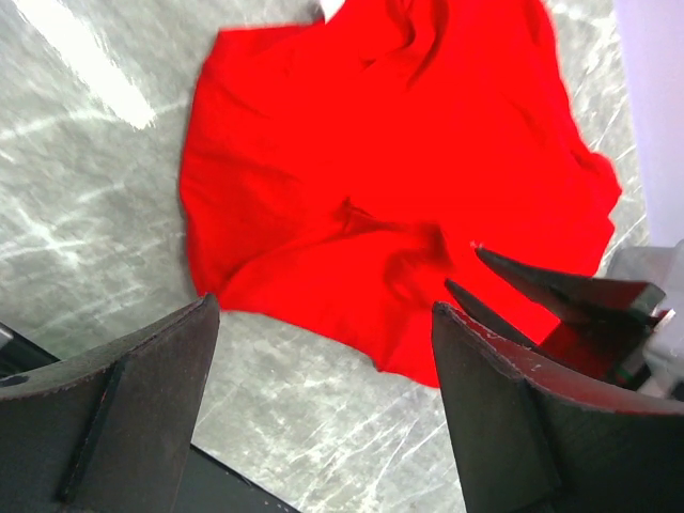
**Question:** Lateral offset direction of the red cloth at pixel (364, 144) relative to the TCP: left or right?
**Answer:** right

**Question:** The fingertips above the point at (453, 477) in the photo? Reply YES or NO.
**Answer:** YES

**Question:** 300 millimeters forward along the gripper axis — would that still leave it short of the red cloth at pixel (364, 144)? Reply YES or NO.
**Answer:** NO

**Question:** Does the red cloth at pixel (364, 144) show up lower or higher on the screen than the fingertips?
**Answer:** higher

